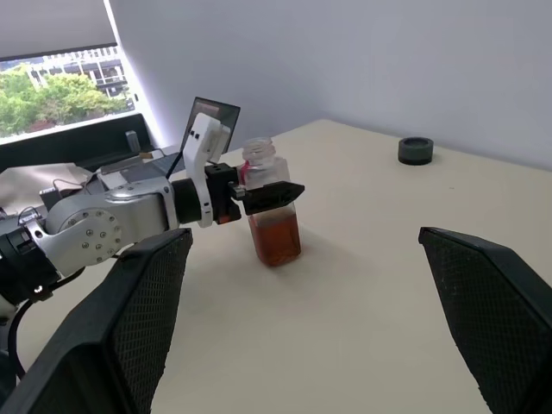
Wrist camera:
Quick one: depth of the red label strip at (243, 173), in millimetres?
364mm
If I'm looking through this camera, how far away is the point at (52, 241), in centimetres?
27.8cm
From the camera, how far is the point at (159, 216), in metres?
0.329m
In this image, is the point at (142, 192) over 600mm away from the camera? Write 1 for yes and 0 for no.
0
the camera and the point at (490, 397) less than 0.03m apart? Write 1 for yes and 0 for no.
0
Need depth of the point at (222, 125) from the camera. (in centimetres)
32.9cm
